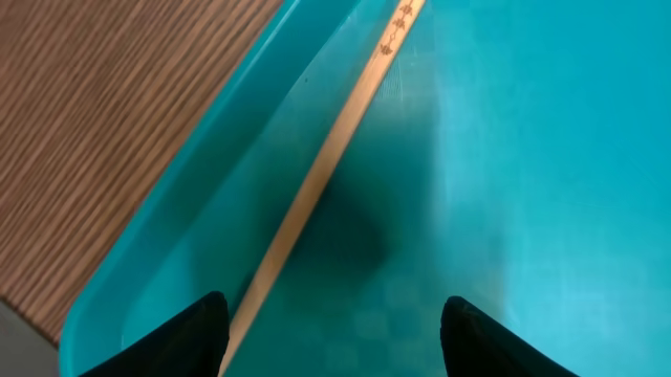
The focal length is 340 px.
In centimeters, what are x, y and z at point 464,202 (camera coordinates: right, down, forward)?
(4.5, 0.5, 11.9)

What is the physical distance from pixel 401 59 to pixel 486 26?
29 mm

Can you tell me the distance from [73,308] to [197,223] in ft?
0.18

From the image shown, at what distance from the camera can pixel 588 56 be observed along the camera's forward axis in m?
0.11

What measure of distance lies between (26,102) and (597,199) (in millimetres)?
220

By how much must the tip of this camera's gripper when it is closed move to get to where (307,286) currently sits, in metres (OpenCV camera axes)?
(-0.010, 0.003, 0.034)

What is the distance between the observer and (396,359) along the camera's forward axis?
12.9 cm

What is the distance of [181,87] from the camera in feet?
0.42

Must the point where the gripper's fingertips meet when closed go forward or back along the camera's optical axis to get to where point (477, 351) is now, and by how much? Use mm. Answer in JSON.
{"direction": "back", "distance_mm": 22}

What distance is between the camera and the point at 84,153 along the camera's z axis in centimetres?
13.7

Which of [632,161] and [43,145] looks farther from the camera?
[43,145]

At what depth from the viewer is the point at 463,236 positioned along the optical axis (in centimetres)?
12.1

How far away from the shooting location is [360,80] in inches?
4.58

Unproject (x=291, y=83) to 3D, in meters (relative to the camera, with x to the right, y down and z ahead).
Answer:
(-0.015, -0.037, 0.118)

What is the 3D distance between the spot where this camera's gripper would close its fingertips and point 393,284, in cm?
3.8

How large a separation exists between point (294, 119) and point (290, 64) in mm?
19

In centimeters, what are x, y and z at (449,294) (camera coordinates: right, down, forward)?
(4.1, 3.8, 12.4)

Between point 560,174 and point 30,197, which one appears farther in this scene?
point 30,197

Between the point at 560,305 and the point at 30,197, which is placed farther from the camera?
the point at 30,197

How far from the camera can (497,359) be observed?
6.5cm

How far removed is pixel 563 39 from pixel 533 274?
8.0 cm

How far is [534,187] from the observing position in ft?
0.38

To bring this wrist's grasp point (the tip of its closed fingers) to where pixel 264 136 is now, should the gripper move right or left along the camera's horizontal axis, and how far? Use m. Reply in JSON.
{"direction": "left", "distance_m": 0.025}

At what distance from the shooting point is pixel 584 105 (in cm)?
11.1

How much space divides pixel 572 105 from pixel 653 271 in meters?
0.06
